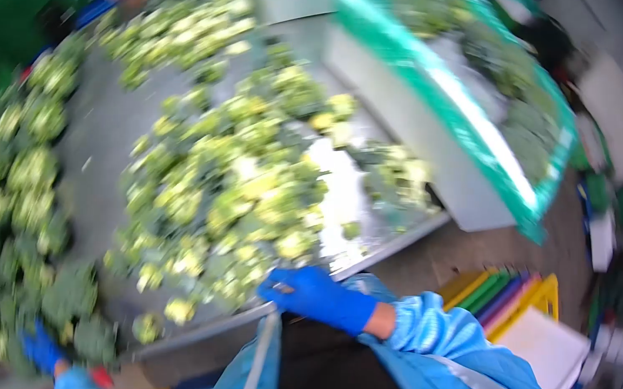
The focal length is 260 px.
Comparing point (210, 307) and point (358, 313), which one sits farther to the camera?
point (210, 307)

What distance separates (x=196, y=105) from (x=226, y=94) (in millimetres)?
78

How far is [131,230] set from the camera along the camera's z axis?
0.44m

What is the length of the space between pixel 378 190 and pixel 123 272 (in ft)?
1.91

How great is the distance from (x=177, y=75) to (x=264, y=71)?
0.777 ft

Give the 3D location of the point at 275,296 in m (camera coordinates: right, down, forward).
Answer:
(-0.050, 0.142, 0.336)

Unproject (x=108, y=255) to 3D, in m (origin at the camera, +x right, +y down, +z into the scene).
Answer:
(-0.450, 0.131, 0.427)

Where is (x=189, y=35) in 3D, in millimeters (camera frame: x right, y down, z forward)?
(-324, -437, 540)

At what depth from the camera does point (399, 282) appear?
5.146ft

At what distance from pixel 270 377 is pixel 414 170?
469 mm

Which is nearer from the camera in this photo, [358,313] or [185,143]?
[358,313]

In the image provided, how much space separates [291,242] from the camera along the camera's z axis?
17.87 inches

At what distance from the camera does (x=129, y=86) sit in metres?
0.50

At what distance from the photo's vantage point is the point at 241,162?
420 millimetres

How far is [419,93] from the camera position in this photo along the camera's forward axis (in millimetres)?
402

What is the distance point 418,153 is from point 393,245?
0.21m

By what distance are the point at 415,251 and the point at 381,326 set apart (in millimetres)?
1246

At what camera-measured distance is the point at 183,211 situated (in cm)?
43.4

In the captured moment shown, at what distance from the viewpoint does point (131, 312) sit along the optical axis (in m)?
0.46

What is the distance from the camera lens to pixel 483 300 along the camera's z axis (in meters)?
0.87
